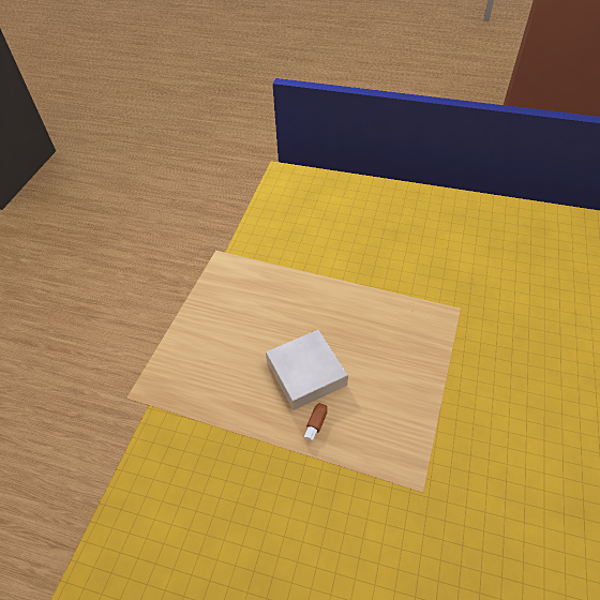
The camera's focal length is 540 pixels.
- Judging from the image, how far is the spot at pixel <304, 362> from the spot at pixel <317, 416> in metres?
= 0.07
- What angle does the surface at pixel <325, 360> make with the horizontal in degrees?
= 0
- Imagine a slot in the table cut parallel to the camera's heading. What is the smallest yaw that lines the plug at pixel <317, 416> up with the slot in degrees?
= 25
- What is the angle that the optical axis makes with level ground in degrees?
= 51
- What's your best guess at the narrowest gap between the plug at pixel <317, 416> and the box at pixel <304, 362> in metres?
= 0.01
